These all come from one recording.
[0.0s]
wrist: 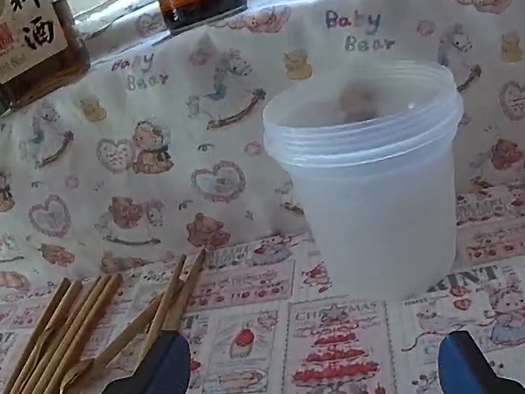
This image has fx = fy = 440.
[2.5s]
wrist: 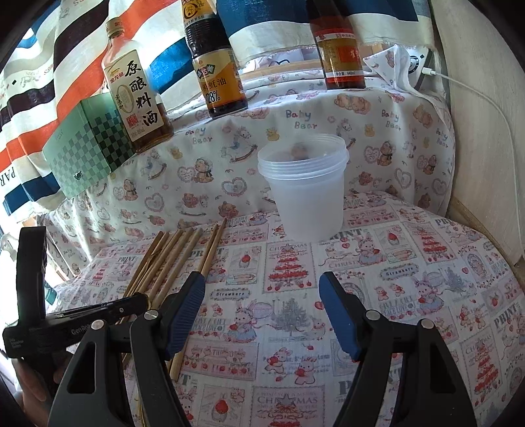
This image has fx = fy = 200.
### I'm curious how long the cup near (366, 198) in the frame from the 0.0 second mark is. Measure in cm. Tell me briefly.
Roughly 13.7cm.

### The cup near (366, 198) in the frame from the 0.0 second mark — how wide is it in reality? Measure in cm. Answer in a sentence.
It measures about 7.5cm.

